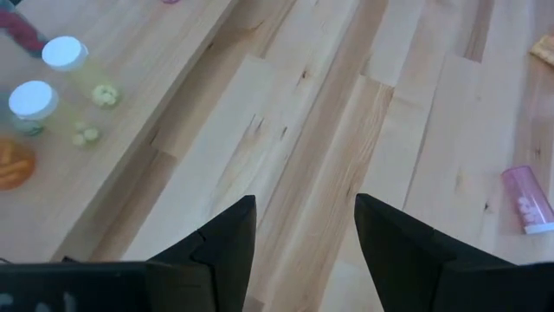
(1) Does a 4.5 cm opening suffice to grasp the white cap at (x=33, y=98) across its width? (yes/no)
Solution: Yes
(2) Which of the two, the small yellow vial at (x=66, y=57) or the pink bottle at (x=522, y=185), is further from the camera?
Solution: pink bottle
